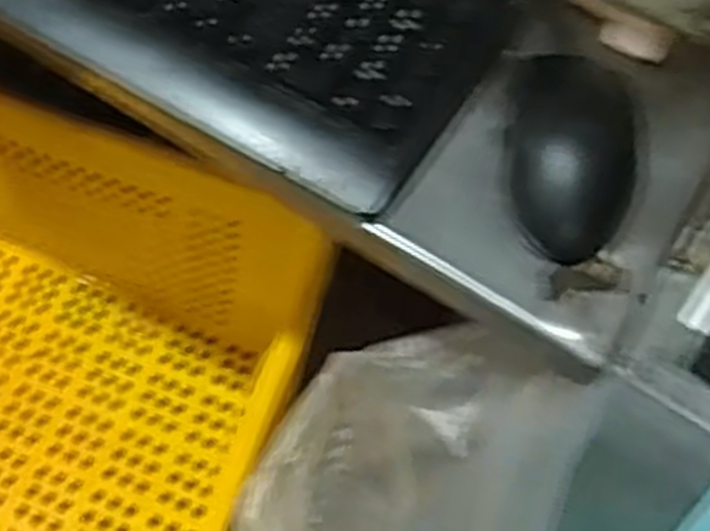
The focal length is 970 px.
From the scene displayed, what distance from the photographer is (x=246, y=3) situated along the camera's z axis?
0.485m

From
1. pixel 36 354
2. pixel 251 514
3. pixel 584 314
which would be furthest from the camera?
pixel 36 354

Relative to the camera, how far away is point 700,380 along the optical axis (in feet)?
1.461

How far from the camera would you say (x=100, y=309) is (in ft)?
3.218

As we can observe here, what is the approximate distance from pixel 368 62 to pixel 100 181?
421 millimetres

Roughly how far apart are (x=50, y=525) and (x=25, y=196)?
303mm

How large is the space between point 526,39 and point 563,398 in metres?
0.192

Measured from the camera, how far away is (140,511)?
0.888m

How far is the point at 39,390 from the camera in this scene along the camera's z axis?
3.047 ft

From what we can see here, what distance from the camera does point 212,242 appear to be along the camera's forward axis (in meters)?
0.863

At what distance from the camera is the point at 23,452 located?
35.18 inches

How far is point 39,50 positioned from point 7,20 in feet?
0.075

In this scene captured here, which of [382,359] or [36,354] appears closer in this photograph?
[382,359]

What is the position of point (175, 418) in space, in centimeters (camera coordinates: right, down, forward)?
(-17.7, 14.9, 93.8)

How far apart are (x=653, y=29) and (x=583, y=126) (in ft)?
0.324

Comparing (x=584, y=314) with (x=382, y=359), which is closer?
(x=584, y=314)

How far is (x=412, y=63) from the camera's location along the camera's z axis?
0.477 meters

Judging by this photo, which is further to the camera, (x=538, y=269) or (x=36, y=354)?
(x=36, y=354)

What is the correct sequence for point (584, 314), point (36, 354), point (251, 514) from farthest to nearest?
point (36, 354) > point (251, 514) > point (584, 314)

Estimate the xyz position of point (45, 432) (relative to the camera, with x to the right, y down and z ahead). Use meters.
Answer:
(-0.299, 0.161, 0.908)

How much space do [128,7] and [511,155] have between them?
0.679 ft

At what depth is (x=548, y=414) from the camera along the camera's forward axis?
19.55 inches

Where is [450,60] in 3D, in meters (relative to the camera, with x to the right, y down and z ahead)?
(0.046, -0.102, 0.485)
